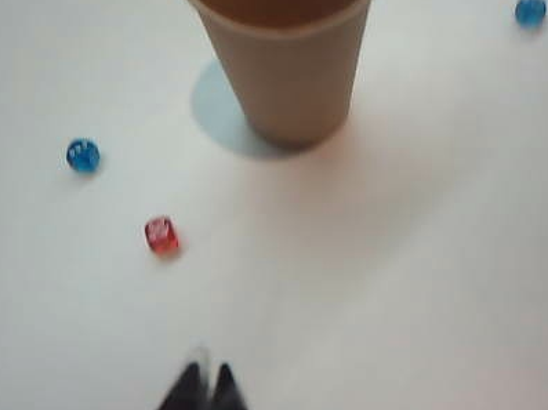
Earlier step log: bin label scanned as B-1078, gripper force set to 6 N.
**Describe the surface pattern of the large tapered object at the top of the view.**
Plain, with no visible pattern

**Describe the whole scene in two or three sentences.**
A plain tan cup stands on a pale surface near the top of the view, with a light blue round patch beneath it. Two small shiny blue balls and a small red cube lie around it. Dark gripper tips show at the bottom edge.

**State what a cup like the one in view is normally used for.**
Holding drinks

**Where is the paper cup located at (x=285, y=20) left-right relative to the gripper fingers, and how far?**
1.5 centimetres to the right

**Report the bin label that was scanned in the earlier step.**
The scanned bin label was B-1078.

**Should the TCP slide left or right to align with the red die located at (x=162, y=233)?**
left

